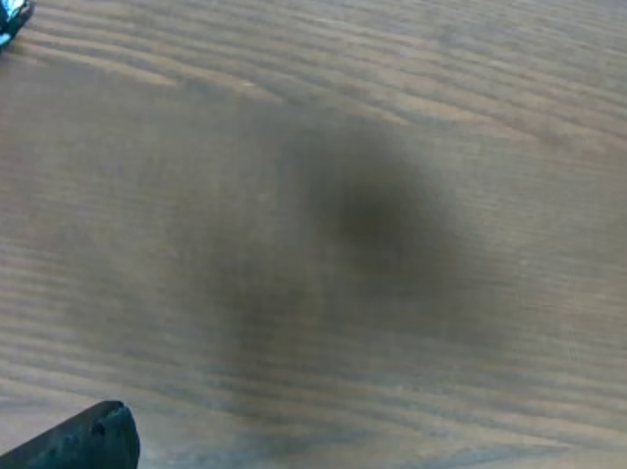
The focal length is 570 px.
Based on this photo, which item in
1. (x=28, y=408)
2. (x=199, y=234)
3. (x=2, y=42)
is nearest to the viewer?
(x=28, y=408)

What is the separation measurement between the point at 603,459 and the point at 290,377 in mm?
164

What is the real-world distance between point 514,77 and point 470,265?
140 millimetres

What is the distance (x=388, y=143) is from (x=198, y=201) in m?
0.11

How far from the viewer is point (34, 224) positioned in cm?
31.1

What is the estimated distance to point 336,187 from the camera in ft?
1.06

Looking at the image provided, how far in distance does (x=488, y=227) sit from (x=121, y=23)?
252mm

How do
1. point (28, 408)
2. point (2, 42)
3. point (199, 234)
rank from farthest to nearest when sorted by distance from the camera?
point (2, 42) → point (199, 234) → point (28, 408)

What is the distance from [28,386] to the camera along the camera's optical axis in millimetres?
281

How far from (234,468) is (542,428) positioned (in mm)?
152

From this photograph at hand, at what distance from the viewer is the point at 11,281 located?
11.79 inches

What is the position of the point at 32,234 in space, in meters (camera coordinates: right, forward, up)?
(-0.139, 0.309, 0.000)

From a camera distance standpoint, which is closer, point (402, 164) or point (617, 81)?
point (402, 164)

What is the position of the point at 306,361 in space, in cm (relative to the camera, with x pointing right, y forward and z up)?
(-0.2, 28.7, -6.3)

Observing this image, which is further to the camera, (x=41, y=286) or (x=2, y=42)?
(x=2, y=42)

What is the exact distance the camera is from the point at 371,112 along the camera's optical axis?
0.34m

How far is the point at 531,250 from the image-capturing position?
31.3cm

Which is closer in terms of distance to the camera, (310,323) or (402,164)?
(310,323)

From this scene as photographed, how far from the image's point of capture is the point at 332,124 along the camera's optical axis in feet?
1.11

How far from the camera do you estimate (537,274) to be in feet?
1.01

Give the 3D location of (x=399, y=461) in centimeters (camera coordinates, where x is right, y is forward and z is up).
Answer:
(4.2, 27.0, -10.9)

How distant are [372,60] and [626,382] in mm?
244

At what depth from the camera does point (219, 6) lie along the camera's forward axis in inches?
14.61
